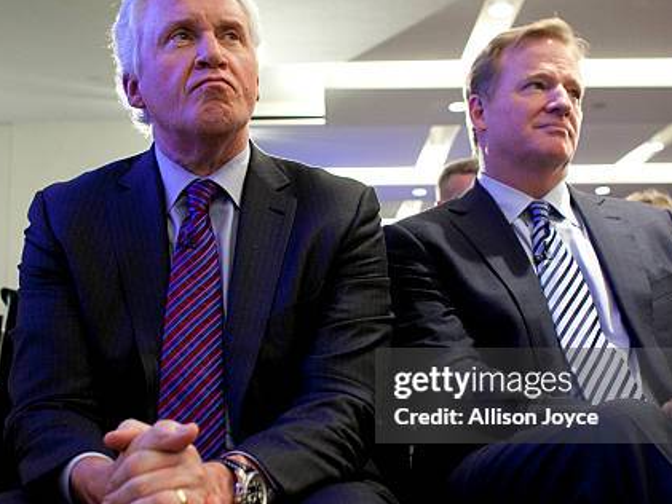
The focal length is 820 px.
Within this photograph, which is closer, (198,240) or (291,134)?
(198,240)

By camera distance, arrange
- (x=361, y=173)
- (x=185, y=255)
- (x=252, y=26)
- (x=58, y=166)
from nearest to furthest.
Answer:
(x=185, y=255), (x=252, y=26), (x=58, y=166), (x=361, y=173)

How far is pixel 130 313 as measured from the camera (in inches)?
46.3

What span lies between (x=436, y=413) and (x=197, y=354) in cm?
40

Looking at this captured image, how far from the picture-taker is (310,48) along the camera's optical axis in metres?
6.01

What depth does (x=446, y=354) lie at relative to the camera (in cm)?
135

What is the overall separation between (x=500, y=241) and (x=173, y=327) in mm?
671

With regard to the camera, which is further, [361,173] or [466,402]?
[361,173]

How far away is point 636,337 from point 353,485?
67cm

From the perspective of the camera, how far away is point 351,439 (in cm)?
112

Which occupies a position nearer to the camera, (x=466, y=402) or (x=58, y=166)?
(x=466, y=402)

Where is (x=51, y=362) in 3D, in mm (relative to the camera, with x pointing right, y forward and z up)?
(-410, 1155, -160)

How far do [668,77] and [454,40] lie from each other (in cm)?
190

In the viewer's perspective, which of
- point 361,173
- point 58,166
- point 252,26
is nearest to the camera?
point 252,26

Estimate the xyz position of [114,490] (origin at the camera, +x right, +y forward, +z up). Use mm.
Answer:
(-250, 900, -269)

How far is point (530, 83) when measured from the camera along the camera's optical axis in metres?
1.71

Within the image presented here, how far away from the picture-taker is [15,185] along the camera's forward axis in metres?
7.70

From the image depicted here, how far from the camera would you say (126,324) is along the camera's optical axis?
117 cm

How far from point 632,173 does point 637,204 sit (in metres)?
8.43

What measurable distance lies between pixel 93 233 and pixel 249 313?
0.93ft

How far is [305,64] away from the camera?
659 centimetres

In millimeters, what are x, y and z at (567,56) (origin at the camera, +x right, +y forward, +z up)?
(471, 1720, 398)

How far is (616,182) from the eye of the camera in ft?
32.4
